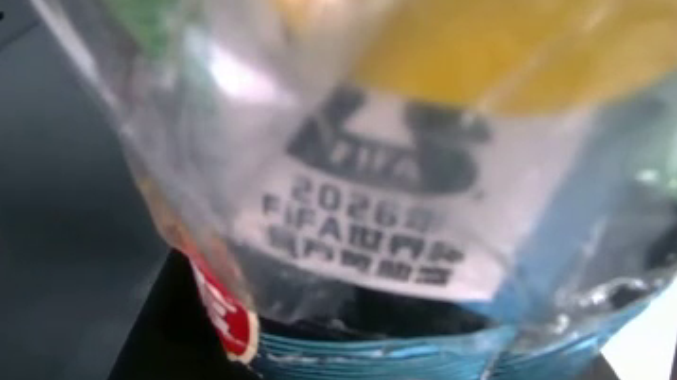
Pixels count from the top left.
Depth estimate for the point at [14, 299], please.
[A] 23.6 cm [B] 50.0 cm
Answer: A
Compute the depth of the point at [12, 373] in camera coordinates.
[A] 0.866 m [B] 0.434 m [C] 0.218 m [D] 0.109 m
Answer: C
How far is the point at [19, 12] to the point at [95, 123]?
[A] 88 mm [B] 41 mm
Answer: A
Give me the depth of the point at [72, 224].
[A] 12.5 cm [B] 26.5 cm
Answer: B
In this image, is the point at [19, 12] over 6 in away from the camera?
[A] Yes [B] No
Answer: A
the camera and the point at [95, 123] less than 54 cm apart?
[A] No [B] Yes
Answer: B
